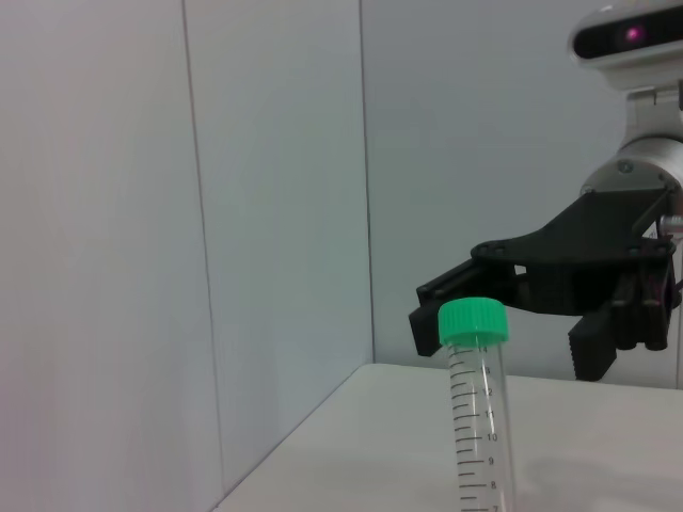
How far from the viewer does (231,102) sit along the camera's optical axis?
0.580 meters

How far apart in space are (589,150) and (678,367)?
285 millimetres

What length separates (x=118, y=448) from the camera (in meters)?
0.465

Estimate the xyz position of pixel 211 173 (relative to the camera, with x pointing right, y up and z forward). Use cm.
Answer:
(-10.5, 7.3, 55.6)

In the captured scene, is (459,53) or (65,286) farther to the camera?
(459,53)

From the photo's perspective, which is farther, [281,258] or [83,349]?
[281,258]

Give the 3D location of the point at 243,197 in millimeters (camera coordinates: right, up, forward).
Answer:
(-84, 57, 604)

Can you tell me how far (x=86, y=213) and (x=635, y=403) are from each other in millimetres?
641

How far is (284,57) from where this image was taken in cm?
66.7

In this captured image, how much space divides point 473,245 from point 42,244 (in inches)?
23.09

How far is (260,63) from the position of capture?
625mm

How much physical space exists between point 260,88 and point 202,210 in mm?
154

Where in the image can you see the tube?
[480, 417]

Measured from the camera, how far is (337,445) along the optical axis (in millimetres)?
683

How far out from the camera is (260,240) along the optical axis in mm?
637

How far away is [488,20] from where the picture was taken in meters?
0.797

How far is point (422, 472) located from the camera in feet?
2.050

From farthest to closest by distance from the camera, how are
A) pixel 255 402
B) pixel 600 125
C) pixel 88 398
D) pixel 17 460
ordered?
pixel 600 125
pixel 255 402
pixel 88 398
pixel 17 460
